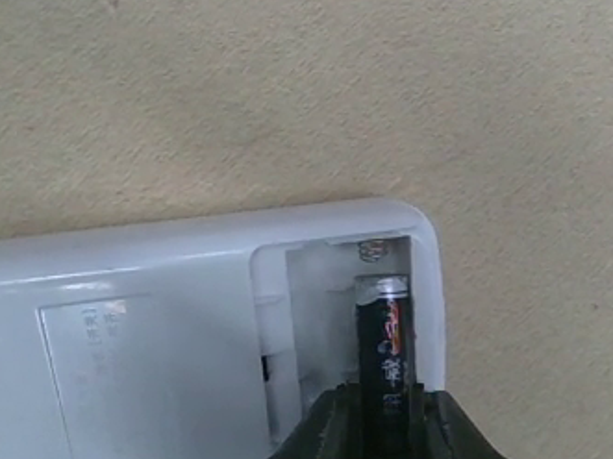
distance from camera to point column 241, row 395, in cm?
around 14.3 centimetres
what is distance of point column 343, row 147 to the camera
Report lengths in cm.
around 15.0 centimetres
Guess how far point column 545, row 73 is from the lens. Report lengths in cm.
around 14.9 centimetres
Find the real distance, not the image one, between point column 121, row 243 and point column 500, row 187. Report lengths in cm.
around 7.2 centimetres
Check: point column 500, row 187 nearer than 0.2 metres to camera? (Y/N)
Y
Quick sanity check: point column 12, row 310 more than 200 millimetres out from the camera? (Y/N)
N
